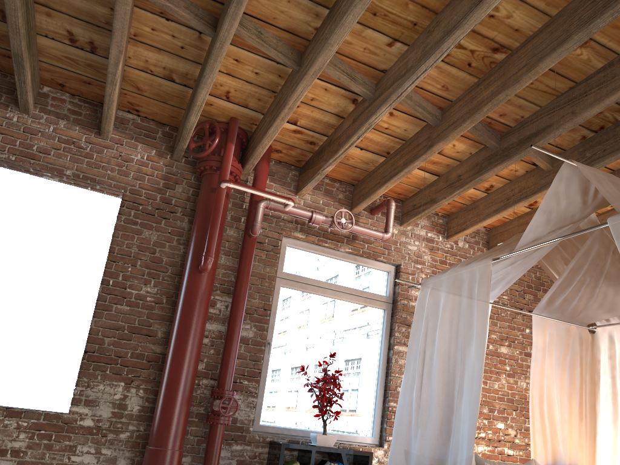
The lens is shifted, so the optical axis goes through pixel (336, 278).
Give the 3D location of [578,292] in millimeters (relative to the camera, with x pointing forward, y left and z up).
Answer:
(4193, -1900, -106)

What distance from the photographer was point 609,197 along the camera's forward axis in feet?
9.11

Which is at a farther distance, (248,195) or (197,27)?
(248,195)

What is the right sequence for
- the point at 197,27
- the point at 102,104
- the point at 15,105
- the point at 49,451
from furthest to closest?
the point at 102,104 → the point at 15,105 → the point at 49,451 → the point at 197,27

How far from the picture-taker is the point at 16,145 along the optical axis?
4.14 m

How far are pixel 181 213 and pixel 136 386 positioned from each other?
1.48 meters

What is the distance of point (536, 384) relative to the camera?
428cm

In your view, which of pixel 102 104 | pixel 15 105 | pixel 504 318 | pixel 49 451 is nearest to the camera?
pixel 49 451

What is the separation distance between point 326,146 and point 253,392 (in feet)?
7.21

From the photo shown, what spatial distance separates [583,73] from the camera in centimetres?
361

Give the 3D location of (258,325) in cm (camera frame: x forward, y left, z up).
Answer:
(469, 69, -41)

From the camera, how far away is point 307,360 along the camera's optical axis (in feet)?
16.2

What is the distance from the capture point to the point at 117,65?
355cm

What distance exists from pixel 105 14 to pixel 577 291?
394 cm

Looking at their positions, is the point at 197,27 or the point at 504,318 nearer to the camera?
the point at 197,27

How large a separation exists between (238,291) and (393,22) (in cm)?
233

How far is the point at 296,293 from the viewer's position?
5.01 metres

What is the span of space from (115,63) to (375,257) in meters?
2.88

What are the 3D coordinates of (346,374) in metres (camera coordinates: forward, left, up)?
(5.07, -0.10, -0.91)

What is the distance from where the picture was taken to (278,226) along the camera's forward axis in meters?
4.96

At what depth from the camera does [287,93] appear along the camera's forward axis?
382 cm

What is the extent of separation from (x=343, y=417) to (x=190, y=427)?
55.9 inches

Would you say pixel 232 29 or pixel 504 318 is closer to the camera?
pixel 232 29
